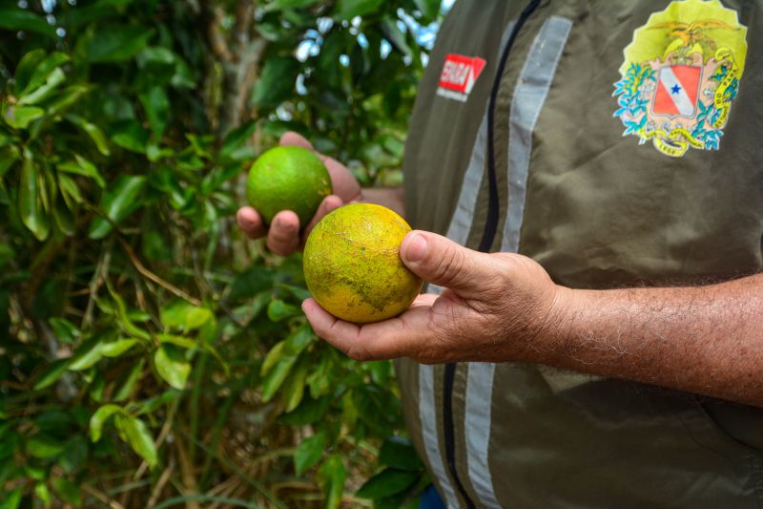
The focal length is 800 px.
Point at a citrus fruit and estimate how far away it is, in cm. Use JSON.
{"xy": [360, 264], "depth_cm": 50.6}
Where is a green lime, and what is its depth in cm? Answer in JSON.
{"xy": [287, 182], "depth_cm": 65.5}
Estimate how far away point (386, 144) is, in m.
0.85
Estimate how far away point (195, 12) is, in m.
0.87
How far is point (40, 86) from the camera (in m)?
0.62
